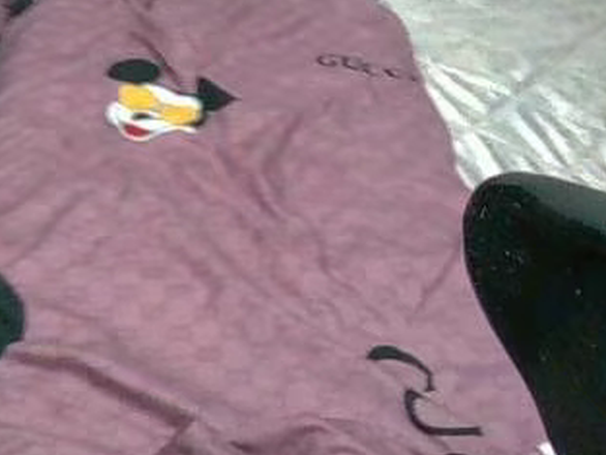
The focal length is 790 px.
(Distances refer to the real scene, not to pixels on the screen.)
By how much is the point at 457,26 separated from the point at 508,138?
0.243 metres

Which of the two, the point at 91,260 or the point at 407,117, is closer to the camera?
the point at 91,260

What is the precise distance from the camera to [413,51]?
0.860 metres

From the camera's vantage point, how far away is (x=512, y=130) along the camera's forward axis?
0.795m

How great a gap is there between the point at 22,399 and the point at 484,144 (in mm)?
495

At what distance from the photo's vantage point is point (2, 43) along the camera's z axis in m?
0.804

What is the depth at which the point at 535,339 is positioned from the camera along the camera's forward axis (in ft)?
0.307

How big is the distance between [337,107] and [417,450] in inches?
14.93

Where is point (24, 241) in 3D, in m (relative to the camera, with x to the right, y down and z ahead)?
(-0.202, 0.011, 0.552)

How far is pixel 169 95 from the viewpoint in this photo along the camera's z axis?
733mm

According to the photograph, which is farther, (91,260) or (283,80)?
(283,80)

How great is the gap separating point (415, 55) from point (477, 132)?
5.94 inches

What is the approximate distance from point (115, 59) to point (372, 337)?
409mm

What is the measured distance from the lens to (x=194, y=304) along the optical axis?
0.528 m

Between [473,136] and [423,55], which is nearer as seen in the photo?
[473,136]

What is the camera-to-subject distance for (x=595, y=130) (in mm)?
816

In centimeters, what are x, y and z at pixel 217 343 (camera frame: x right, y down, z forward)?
(-5.5, 7.3, 50.7)

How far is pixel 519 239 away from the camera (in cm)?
9.5

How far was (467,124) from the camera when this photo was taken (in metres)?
0.791

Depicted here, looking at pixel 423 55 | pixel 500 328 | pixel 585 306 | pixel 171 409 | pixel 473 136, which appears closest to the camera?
pixel 585 306

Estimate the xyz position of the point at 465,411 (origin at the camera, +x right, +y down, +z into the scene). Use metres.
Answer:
(0.094, 0.107, 0.499)

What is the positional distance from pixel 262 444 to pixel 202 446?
0.044 meters

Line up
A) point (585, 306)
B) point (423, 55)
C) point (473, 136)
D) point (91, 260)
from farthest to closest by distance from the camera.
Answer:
1. point (423, 55)
2. point (473, 136)
3. point (91, 260)
4. point (585, 306)
